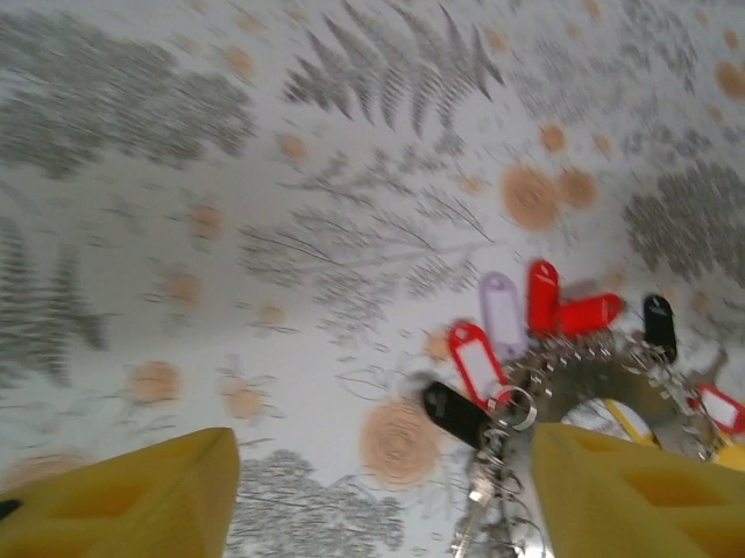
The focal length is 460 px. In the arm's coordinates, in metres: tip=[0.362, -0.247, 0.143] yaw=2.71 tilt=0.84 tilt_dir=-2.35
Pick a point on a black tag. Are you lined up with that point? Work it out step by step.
Black tag: at (448, 409)
Where the gripper would land if lowered straight down: (287, 438)
Gap right in the image ≈ 0.077 m
Gap up in the image ≈ 0.012 m
Image right, in the arm's axes = (cos(yaw), sin(yaw)) = (cos(2.71), sin(2.71)) = (-0.908, 0.418)
Image up, in the arm's axes = (-sin(yaw), cos(yaw)) = (-0.418, -0.908)
Move = gap right · image right + gap up · image up = 0.077 · (-0.908, 0.418) + 0.012 · (-0.418, -0.908) = (-0.075, 0.021) m
Target = tip + move = (0.362, -0.247) + (-0.075, 0.021) = (0.287, -0.226) m
Distance to move = √((-0.075)² + 0.021²) = 0.078 m
Lined up (within 0.02 m)? 0.078 ≥ 0.02, so no
